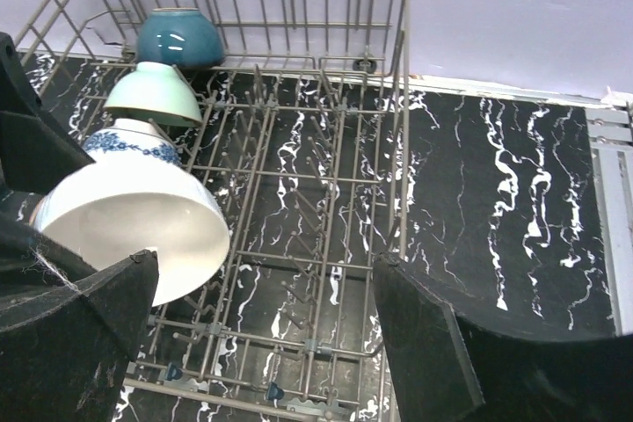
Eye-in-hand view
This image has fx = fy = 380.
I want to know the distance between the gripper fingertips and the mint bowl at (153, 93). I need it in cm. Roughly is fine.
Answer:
36 centimeters, roughly.
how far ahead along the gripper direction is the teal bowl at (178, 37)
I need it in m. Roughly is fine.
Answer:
About 0.41 meters along the axis.
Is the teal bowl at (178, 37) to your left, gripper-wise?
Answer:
Yes.
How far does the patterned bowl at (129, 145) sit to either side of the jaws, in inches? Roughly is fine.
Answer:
From here, 6 inches left.
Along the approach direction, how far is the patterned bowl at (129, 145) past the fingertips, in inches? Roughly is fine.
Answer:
Approx. 9 inches.
